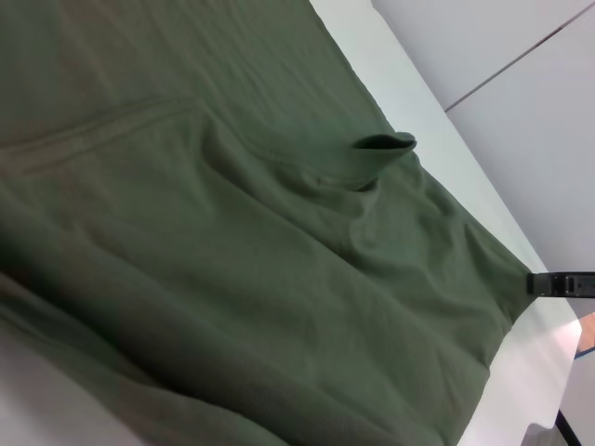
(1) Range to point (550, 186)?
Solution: 35.0 in.
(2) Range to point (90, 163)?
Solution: 9.1 in.
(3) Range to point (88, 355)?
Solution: 7.5 in.
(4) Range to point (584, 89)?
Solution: 33.4 in.
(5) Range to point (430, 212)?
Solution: 19.8 in.
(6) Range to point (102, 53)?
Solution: 11.0 in.
